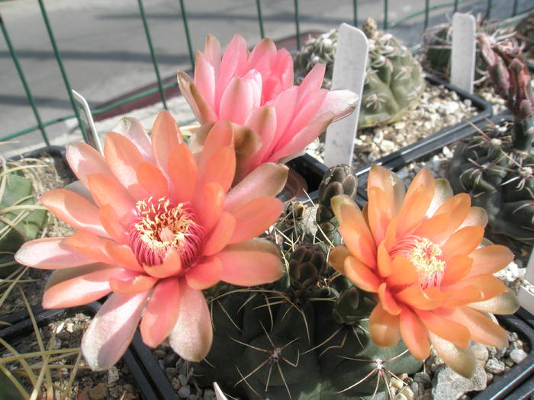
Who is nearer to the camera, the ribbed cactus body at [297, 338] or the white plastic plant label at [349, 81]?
ribbed cactus body
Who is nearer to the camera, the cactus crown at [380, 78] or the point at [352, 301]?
point at [352, 301]
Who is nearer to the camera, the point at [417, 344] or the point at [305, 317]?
point at [417, 344]
